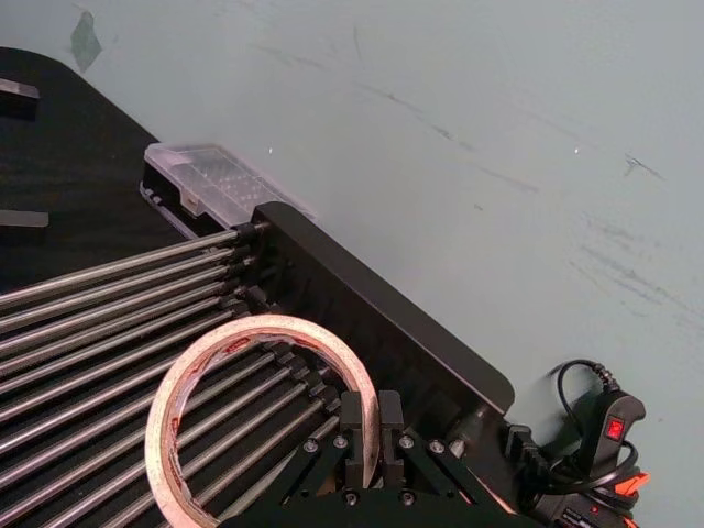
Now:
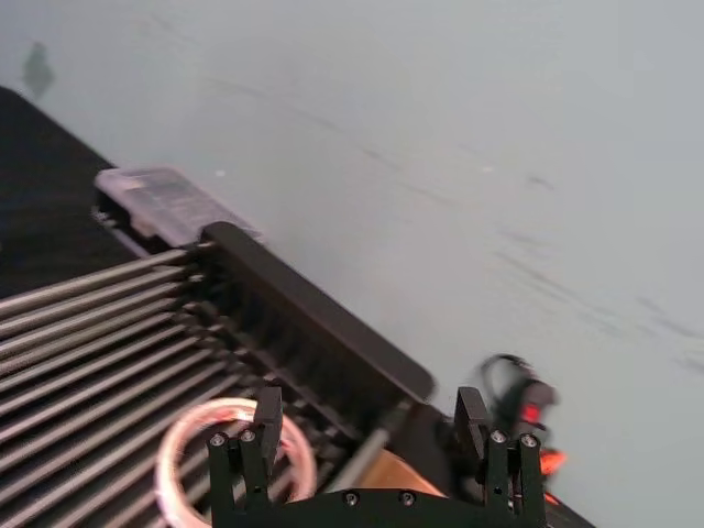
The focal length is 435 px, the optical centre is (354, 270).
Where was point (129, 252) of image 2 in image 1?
[176, 232]
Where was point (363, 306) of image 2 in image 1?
[420, 297]
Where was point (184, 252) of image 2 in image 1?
[236, 233]
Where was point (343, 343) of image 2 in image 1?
[410, 341]
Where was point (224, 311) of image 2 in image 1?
[274, 298]
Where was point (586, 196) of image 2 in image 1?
[703, 184]
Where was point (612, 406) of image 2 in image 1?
out of view
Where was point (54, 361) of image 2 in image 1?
[101, 345]
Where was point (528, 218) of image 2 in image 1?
[625, 208]
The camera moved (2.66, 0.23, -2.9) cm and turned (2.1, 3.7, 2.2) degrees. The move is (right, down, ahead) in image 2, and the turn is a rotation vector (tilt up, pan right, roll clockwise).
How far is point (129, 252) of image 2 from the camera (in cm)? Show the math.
Match in image 1: (176, 232)
Lens distortion: small
Corrected for the turn = (176, 232) rotated by (-2.1, -3.7, -2.2) degrees = (142, 255)
Disparity in x = 142 − 129 = 13 px
Pixels from centre = 142 − 354 = -212 px
Depth = (focal length × move right − pixels from centre × move ahead) / disparity = (435 × 2.66 − (-212) × (-2.9)) / 13 = (1157.1 − 614.8) / 13 = 542.3 / 13 = 41.7 cm
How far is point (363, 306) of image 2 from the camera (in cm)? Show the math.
Match in image 1: (420, 297)
Lens distortion: small
Corrected for the turn = (420, 297) rotated by (-2.1, -3.7, -2.2) degrees = (393, 311)
Disparity in x = 393 − 363 = 30 px
Pixels from centre = 393 − 354 = 39 px
Depth = (focal length × move right − pixels from centre × move ahead) / disparity = (435 × 2.66 − 39 × (-2.9)) / 30 = (1157.1 − (-113.1)) / 30 = 1270.2 / 30 = 42.3 cm
